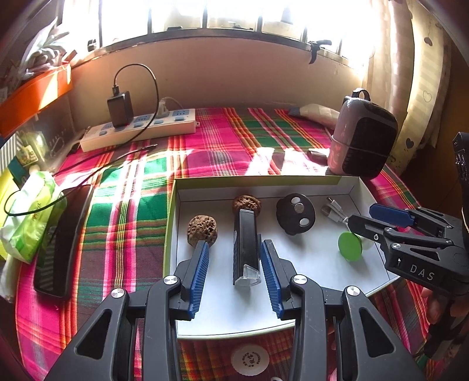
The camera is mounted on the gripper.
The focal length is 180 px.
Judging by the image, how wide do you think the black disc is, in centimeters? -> Approx. 4.2 cm
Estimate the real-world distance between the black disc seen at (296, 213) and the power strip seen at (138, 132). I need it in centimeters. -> Approx. 29.8 cm
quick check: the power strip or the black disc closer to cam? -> The black disc
